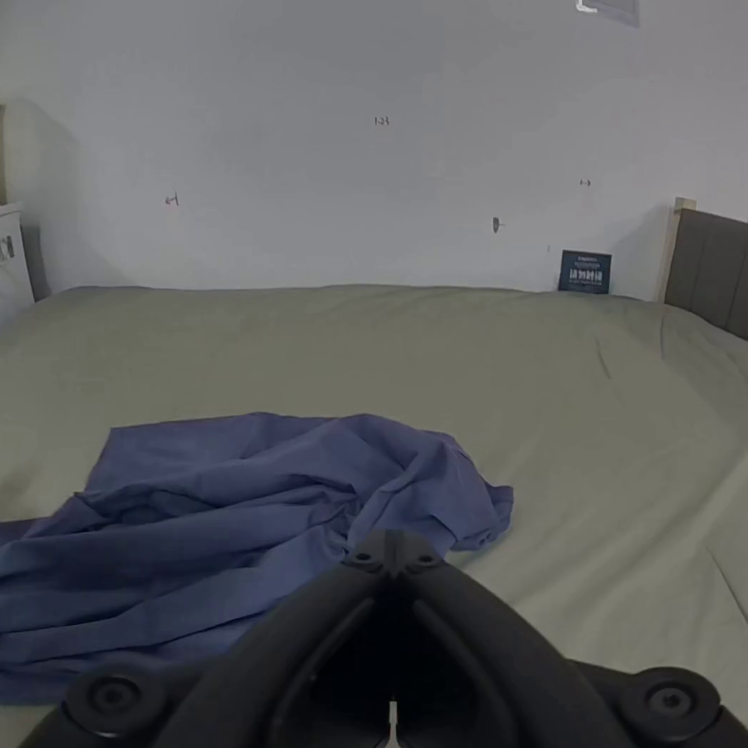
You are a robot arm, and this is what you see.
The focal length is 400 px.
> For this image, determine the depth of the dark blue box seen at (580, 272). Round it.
116 cm.
